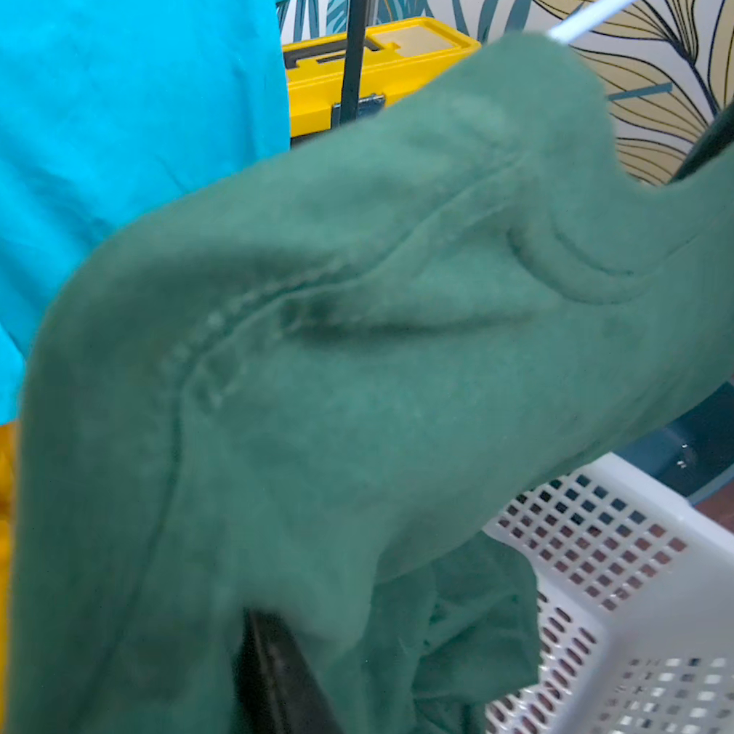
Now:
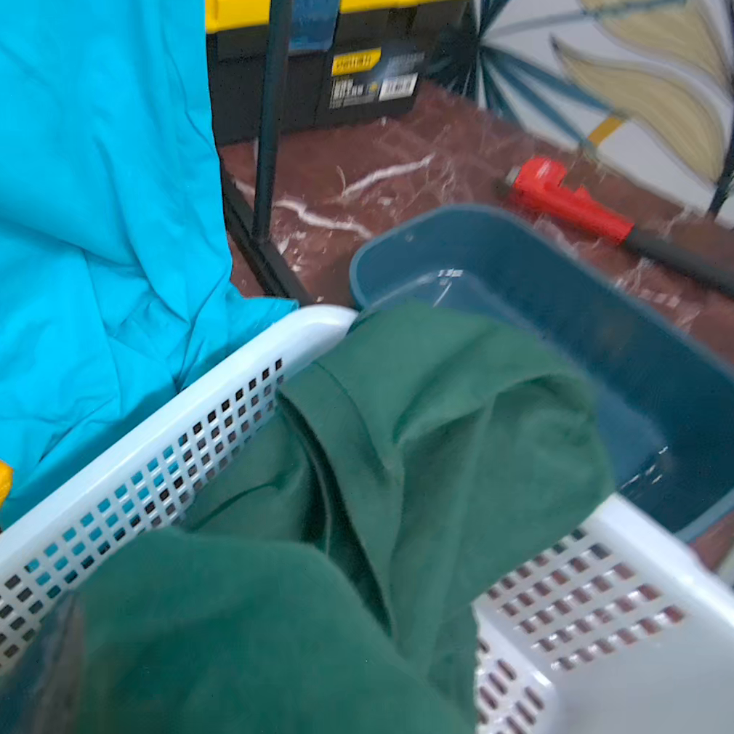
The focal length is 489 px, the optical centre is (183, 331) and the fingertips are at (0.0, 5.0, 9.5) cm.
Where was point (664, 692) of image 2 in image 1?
[680, 608]
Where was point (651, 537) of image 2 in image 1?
[653, 487]
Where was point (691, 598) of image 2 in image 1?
[686, 529]
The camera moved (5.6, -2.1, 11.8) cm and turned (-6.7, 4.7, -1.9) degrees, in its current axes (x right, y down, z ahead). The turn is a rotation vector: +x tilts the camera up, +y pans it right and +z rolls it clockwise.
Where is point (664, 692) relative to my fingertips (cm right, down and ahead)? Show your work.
Match in image 1: (680, 608)
Lens distortion: small
Without the rotation = (680, 608) rotated by (6.7, -4.7, 1.9) degrees = (574, 534)
Shift in y = 534 − 692 = -158 px
Pixels from centre = 534 − 331 = 203 px
Depth = (focal length × move down − pixels from centre × move ahead) / shift = (489 × (-2.1) − 203 × 11.8) / (-158) = (-1026.9 − 2395.4) / (-158) = -3422.3 / (-158) = 21.7 cm
Right of the camera ≈ 21.4 cm
Down from the camera ≈ 15.1 cm
From the fingertips = (right, down, depth) − fingertips = (21.4, 15.1, 21.7) − (0.0, 5.0, 9.5) = (21.4, 10.1, 12.2) cm
Is that point where the fingertips would close? no
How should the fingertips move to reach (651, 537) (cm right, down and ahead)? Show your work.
Match in image 1: (653, 487)
Lens distortion: small
Without the rotation = (653, 487) rotated by (6.7, -4.7, 1.9) degrees = (565, 431)
Shift in y = 431 − 537 = -106 px
Pixels from centre = 431 − 331 = 100 px
Depth = (focal length × move down − pixels from centre × move ahead) / shift = (489 × (-2.1) − 100 × 11.8) / (-106) = (-1026.9 − 1180) / (-106) = -2206.9 / (-106) = 20.8 cm
Right of the camera ≈ 20.0 cm
Down from the camera ≈ 8.2 cm
From the fingertips = (right, down, depth) − fingertips = (20.0, 8.2, 20.8) − (0.0, 5.0, 9.5) = (20.0, 3.2, 11.3) cm
Is that point where the fingertips would close? no
